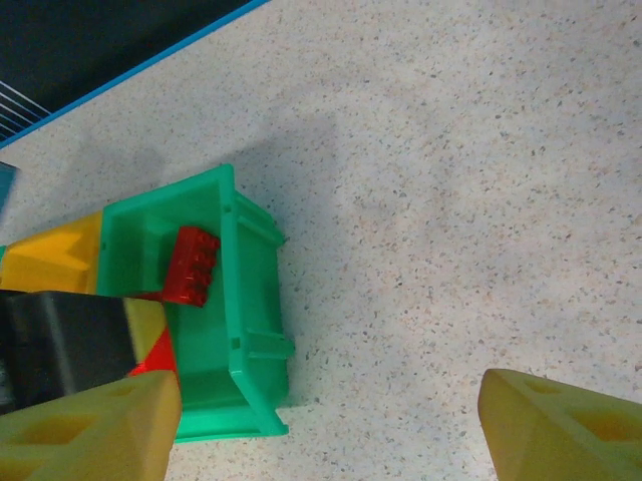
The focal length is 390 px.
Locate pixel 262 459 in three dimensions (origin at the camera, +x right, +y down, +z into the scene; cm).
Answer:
(-4.4, 15.7, 28.4)

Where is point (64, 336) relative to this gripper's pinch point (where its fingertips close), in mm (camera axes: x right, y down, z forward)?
(-117, 6, 81)

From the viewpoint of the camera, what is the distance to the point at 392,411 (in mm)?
260

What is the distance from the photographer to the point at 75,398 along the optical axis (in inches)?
2.98

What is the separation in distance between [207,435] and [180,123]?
0.316m

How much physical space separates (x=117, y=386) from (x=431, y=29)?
1.187ft

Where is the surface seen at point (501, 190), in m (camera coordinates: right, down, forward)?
(0.126, -0.038, 0.275)

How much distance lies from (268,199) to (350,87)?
12.5cm

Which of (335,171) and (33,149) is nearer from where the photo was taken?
(335,171)

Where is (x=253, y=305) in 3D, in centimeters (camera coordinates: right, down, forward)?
(-4.6, 4.1, 26.4)

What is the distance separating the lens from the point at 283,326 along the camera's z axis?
309 millimetres

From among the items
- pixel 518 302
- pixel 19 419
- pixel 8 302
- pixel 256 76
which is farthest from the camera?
pixel 256 76

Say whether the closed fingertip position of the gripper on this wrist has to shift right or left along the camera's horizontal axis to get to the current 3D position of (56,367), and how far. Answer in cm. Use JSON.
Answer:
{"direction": "left", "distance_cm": 11.9}

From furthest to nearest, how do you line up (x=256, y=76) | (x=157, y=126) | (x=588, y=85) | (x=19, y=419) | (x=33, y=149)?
(x=33, y=149)
(x=157, y=126)
(x=256, y=76)
(x=588, y=85)
(x=19, y=419)

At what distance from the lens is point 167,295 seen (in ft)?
1.039

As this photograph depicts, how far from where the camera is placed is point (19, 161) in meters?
0.532

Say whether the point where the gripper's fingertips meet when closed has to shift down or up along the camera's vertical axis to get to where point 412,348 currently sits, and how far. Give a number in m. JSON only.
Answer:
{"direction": "down", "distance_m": 0.036}

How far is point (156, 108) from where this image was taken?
0.450 metres

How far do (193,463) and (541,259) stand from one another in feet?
0.972

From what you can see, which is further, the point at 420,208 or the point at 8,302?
the point at 420,208

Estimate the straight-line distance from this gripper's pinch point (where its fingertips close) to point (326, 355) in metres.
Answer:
0.201

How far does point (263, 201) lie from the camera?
35.2cm

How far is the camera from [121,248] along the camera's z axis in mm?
306

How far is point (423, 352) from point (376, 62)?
0.251 metres

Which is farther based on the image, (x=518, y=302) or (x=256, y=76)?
(x=256, y=76)

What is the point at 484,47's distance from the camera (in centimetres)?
31.3

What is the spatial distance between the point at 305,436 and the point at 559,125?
283mm
